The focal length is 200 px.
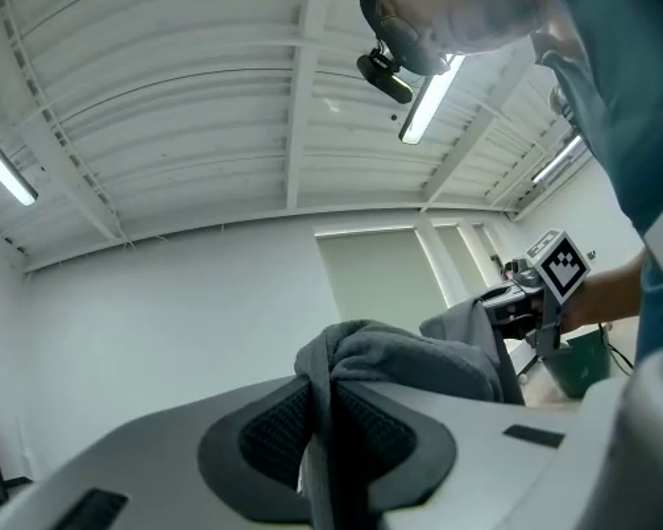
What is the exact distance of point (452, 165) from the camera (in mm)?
2132

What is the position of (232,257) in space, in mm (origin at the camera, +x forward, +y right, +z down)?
(1803, -966, -76)

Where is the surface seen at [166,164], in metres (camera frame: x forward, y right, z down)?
(1.230, -1.342, -0.857)

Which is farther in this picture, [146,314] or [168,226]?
[168,226]

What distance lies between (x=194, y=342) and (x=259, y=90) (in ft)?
6.622

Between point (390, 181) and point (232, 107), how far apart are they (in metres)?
1.880

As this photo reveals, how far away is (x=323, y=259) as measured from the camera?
7.248 feet

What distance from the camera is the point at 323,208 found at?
7.016 feet

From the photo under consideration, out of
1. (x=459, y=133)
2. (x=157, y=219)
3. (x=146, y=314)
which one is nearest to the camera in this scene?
(x=146, y=314)

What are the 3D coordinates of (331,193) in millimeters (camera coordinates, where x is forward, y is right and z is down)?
(2208, 7, -824)

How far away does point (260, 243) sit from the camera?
6.370 feet

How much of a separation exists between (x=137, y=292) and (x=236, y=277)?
3.400 feet

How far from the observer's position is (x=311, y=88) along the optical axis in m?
1.034

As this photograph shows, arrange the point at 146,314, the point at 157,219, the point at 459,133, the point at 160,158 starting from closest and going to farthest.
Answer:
the point at 160,158 → the point at 146,314 → the point at 157,219 → the point at 459,133

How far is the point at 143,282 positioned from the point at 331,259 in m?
2.008

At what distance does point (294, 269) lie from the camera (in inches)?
75.10

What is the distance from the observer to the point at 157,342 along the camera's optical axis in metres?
1.293

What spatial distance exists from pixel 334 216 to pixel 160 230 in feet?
6.214

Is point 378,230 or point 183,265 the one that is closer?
point 183,265

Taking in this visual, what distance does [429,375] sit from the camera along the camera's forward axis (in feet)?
0.343

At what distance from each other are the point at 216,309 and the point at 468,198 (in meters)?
4.007

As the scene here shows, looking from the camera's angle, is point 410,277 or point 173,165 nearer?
point 173,165

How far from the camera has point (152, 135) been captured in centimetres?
97.5
